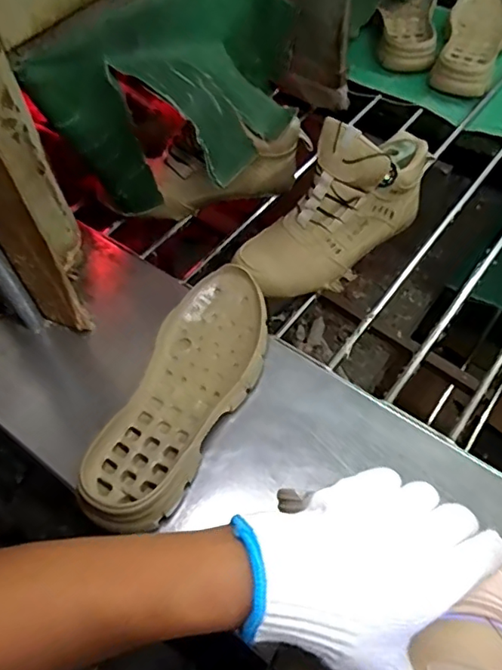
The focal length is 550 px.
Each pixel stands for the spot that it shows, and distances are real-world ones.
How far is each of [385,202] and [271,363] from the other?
0.230m

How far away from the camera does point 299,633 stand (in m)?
0.284

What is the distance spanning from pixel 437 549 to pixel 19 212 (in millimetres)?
389

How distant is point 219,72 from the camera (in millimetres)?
626

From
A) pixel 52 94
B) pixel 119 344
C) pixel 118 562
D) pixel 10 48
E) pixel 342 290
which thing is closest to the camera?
pixel 118 562

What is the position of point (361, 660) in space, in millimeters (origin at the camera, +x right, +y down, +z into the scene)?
(59, 173, 295)

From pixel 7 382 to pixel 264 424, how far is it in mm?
274

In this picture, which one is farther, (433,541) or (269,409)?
(269,409)

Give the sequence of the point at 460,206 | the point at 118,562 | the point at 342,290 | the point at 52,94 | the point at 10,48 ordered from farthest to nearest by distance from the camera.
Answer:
the point at 342,290 > the point at 460,206 > the point at 52,94 > the point at 10,48 > the point at 118,562

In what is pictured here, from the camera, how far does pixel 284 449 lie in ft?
1.677

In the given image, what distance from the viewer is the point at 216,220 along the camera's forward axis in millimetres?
961

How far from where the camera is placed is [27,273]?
1.686ft

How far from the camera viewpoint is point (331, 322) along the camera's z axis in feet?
2.903

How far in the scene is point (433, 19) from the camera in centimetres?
92.0

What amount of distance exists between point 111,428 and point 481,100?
72.0 cm

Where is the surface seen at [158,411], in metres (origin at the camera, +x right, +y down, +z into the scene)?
(-0.085, 0.071, 0.510)

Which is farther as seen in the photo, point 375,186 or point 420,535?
point 375,186

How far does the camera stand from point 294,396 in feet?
1.755

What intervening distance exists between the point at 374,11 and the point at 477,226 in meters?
0.407

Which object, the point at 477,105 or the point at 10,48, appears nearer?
the point at 10,48

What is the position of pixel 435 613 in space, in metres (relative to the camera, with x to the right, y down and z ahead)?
(0.104, 0.157, 0.312)

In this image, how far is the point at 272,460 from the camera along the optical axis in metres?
0.506

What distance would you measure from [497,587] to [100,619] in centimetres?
24.0
